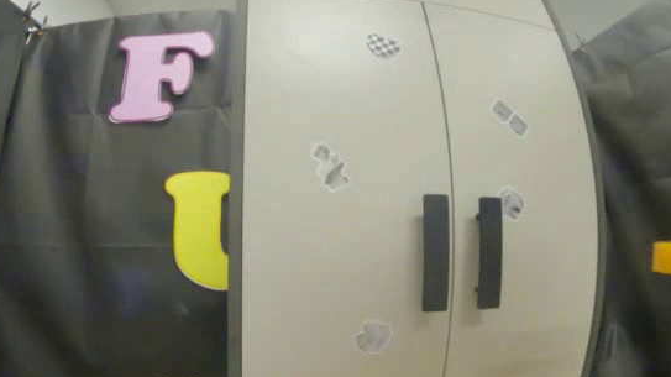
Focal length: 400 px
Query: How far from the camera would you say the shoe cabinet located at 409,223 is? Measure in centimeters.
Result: 49.3 cm
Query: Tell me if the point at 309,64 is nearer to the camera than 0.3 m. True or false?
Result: False
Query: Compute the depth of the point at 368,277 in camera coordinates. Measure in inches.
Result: 18.7 in
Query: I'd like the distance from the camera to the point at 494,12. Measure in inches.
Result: 22.9 in
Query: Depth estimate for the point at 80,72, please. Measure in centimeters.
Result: 94.4 cm
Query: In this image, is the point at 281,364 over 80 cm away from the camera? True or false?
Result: False
